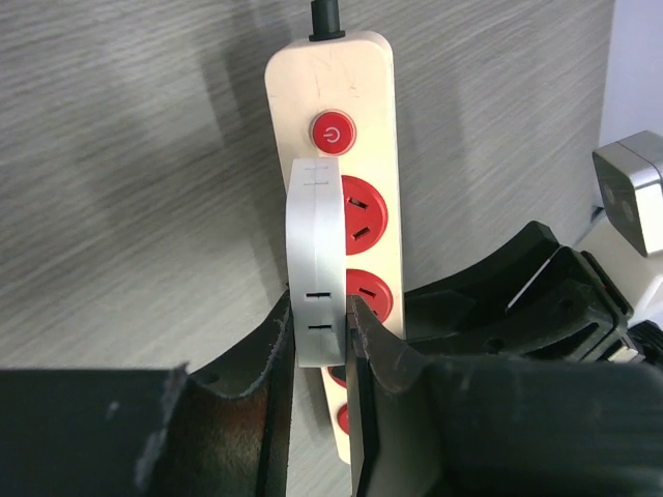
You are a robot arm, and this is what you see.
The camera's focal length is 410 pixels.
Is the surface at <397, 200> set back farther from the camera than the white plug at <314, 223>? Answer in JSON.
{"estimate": true}

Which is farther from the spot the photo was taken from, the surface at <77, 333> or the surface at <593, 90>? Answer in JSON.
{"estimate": "surface at <593, 90>"}

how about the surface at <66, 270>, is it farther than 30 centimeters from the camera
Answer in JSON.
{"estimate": false}

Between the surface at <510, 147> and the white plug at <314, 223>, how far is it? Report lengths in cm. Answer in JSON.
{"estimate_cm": 26.9}

